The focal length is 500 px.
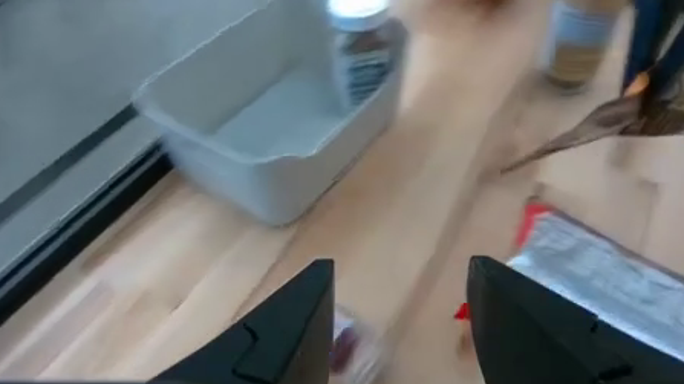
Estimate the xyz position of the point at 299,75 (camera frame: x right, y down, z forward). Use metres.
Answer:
(-0.042, -0.116, 0.495)

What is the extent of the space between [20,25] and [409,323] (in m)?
2.64

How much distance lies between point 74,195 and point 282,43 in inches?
54.85

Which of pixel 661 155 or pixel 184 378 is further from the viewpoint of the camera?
pixel 661 155

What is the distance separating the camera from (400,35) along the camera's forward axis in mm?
405

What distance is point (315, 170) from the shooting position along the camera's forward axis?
36.5 centimetres

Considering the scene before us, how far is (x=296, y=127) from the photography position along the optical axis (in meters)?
0.45

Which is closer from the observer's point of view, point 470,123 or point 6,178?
point 470,123

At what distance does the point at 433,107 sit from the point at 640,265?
22.3cm

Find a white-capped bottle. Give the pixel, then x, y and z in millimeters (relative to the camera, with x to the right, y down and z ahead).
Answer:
(361, 42), at (16, -116, 382)

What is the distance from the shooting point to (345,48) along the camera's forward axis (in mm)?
387

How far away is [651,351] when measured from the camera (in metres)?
0.06

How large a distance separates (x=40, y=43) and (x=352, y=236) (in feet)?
7.78

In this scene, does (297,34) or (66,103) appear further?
(66,103)

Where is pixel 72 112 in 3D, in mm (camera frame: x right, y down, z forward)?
(-1007, -298, 1877)

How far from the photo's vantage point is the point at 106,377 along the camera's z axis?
316 millimetres

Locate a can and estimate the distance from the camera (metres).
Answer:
[583, 17], 0.401 metres

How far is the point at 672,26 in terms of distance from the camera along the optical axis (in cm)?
24.6

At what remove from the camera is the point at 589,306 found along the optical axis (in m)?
0.29
